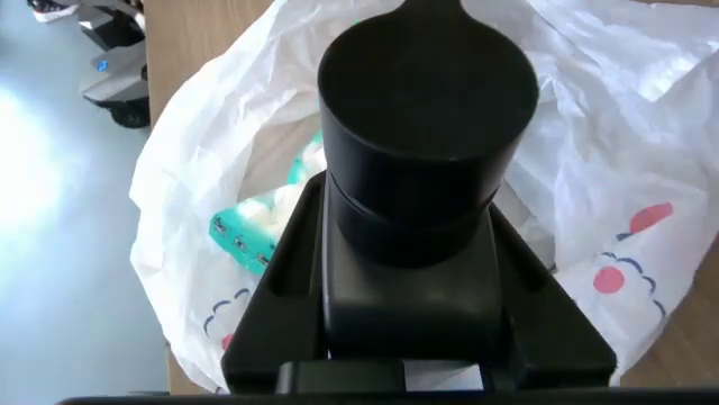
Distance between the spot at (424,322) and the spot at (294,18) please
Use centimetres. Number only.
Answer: 24.0
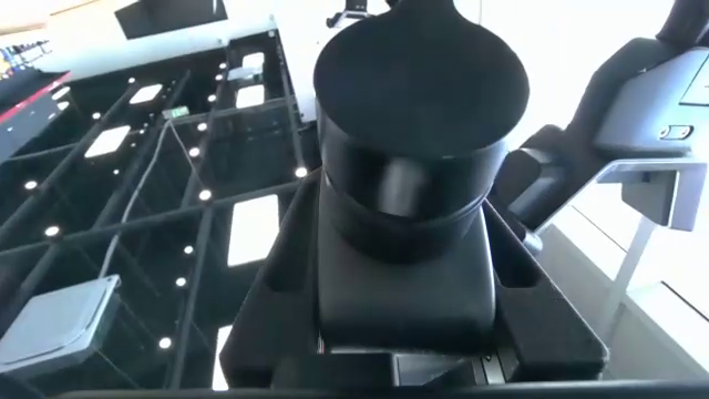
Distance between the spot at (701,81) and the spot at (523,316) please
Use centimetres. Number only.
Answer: 34.6
